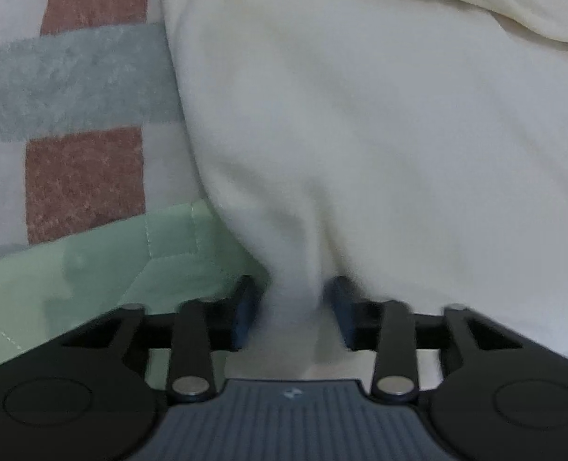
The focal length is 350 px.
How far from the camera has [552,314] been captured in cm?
19.8

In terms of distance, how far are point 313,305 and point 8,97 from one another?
7.64 inches

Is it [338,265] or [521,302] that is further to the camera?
[521,302]

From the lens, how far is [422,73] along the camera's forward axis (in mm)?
188

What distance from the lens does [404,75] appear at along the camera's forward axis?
0.184 m

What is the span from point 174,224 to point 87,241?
4.4 cm

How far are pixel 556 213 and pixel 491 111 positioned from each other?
0.330 feet

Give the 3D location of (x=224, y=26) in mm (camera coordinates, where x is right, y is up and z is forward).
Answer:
(-32, 107, 159)

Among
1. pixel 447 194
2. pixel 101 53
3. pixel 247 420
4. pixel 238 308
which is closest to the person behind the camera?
pixel 247 420

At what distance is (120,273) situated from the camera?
14.9cm

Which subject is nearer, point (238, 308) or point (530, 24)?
point (238, 308)

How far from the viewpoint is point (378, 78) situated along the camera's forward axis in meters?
0.178

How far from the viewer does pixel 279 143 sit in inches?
5.97

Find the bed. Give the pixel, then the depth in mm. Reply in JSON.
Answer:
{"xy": [30, 69], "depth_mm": 136}

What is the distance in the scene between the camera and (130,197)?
153 mm

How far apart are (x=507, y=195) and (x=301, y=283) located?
0.159 metres

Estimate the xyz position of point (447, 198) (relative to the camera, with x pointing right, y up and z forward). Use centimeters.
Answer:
(9.4, 1.8, 18.3)

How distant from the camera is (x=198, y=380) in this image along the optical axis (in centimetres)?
6.5
